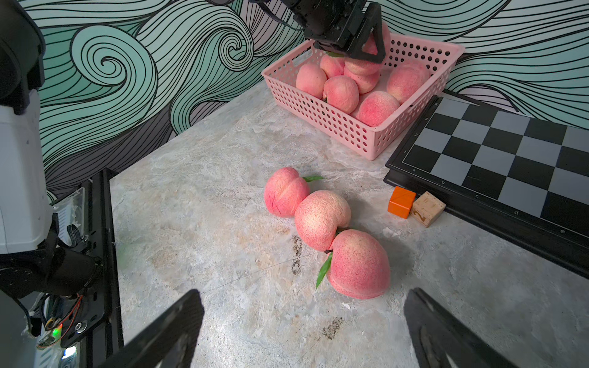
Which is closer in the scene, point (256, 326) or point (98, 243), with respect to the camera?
point (256, 326)

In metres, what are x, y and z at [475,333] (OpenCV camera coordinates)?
(0.190, 0.153, 0.223)

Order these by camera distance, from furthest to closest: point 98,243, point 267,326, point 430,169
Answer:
point 98,243 → point 430,169 → point 267,326

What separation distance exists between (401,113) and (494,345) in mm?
281

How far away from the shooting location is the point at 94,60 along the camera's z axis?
18.16 inches

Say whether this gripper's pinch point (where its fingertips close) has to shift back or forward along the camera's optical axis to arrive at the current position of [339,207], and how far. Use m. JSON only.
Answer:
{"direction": "forward", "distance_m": 0.180}

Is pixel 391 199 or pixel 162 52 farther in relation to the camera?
pixel 162 52

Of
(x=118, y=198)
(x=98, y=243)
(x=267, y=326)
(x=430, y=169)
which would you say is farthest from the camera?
(x=118, y=198)

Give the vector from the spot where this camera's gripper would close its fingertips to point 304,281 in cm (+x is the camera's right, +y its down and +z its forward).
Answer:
(0.6, 8.1, 19.7)

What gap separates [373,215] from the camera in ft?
1.06

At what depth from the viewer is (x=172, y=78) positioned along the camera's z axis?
55.9cm

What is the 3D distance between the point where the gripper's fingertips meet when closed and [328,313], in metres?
0.20

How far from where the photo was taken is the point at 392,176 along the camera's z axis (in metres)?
0.33

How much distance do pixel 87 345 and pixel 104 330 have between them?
0.03 meters

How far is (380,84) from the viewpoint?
475 millimetres

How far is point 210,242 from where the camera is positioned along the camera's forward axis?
0.36 metres

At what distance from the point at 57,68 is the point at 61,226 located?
12.74 inches

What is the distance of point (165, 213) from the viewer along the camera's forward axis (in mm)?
431

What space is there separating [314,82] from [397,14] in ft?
0.77

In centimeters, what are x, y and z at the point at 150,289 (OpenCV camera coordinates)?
(-24.9, 16.7, 34.3)

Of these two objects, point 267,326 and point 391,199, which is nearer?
point 267,326

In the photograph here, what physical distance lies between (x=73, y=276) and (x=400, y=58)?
0.74 m

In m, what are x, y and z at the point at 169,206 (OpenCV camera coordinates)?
(-0.278, 0.049, 0.440)

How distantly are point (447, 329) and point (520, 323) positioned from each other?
25.3cm

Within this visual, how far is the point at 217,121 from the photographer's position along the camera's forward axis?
0.57 m

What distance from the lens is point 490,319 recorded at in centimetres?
22.6

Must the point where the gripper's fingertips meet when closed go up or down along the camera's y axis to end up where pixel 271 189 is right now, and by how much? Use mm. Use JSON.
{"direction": "up", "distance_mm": 40}
